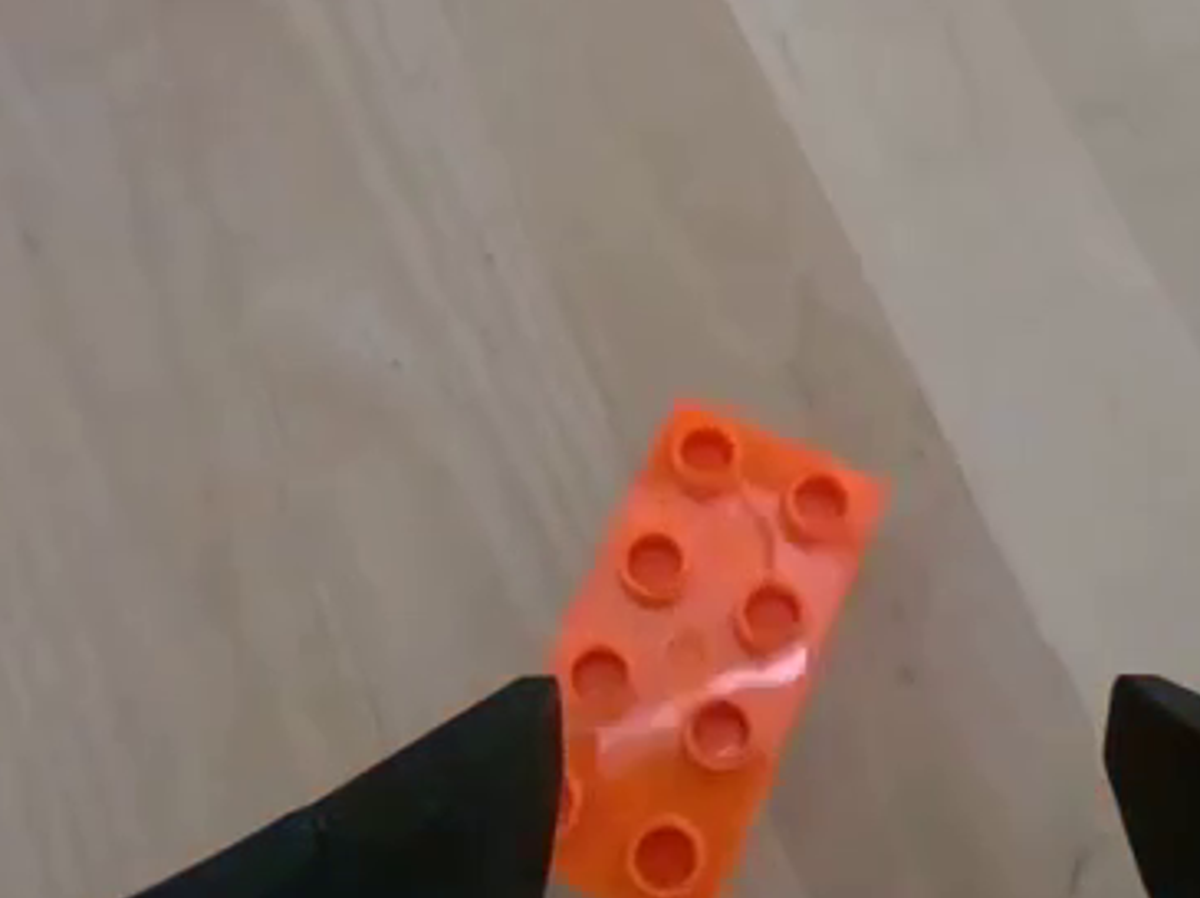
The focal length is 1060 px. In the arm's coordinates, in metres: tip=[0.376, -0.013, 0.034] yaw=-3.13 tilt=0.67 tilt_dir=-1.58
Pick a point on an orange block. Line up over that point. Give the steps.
Orange block: at (701, 616)
Where the gripper would land: (800, 757)
Offset right in the image ≈ -0.014 m
Offset up in the image ≈ 0.015 m
Image right, in the arm's axes = (cos(yaw), sin(yaw)) = (cos(-3.13), sin(-3.13)) = (-1.000, -0.012)
Image up, in the arm's axes = (-sin(yaw), cos(yaw)) = (0.012, -1.000)
Move = offset right · image right + offset up · image up = -0.014 · (-1.000, -0.012) + 0.015 · (0.012, -1.000) = (0.014, -0.015) m
New position = tip + move = (0.376, -0.013) + (0.014, -0.015) = (0.390, -0.028) m
Distance to move = √(0.014² + (-0.015)²) = 0.021 m
Lined up already (within 0.02 m)? 0.021 ≥ 0.02, so no
